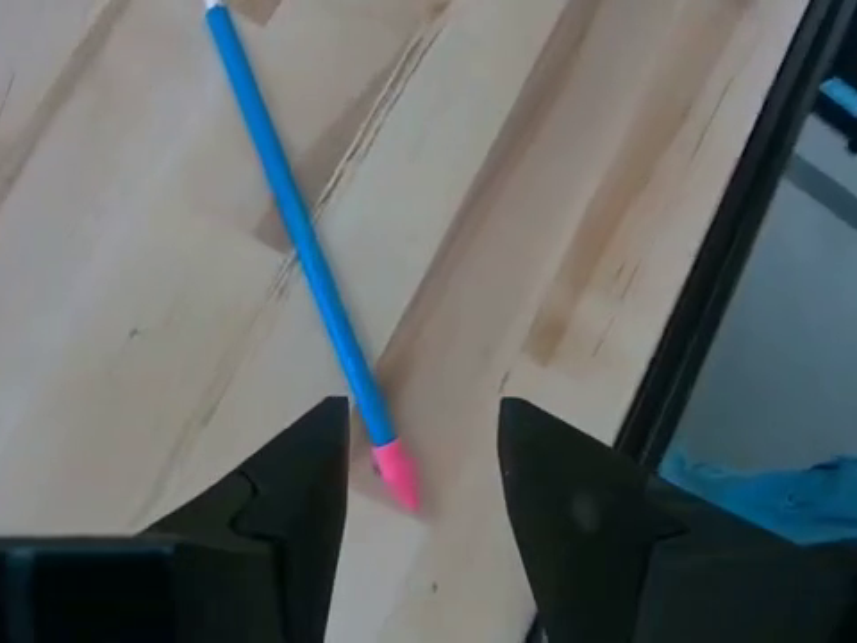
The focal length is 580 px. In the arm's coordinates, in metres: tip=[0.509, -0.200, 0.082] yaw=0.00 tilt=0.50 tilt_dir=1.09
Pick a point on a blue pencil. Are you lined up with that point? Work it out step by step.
Blue pencil: pixel (300, 252)
Going straight down, the gripper lands at: (349, 407)
Offset right in the picture ≈ -0.017 m
Offset up in the picture ≈ 0.050 m
Picture right, in the arm's axes = (cos(yaw), sin(yaw)) = (cos(0.00), sin(0.00)) = (1.000, 0.000)
Picture up, in the arm's axes = (-sin(yaw), cos(yaw)) = (0.000, 1.000)
Move = offset right × picture right + offset up × picture up = -0.017 × (1.000, 0.000) + 0.050 × (0.000, 1.000) = (-0.017, 0.050) m
Goal = tip + move = (0.509, -0.200) + (-0.017, 0.050) = (0.492, -0.150) m
Length of the move = √((-0.017)² + 0.050²) = 0.053 m
Lined up (within 0.02 m)? 0.053 ≥ 0.02, so no
